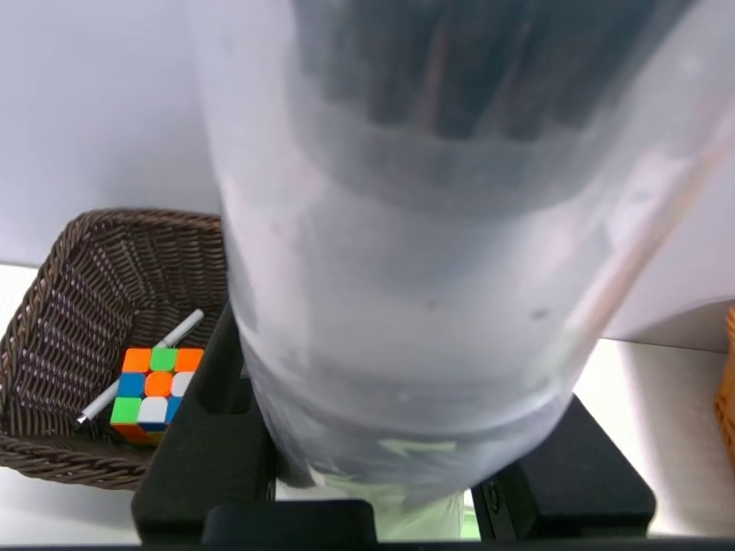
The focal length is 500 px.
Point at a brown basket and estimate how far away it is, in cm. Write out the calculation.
Pixel: (21, 366)
Opposite edges: (38, 478), (168, 210)
Apparent size = sqrt((168 - 38)^2 + (478 - 210)^2) = 298 px
Physical size ≈ 20.1 cm
Depth = focal length * physical size / apparent size = 500 * 20.1 / 298 = 33.7 cm
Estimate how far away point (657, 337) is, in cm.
43.0
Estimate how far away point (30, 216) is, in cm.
43.3
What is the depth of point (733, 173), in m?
0.29
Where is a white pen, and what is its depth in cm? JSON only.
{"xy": [178, 333], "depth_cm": 42.4}
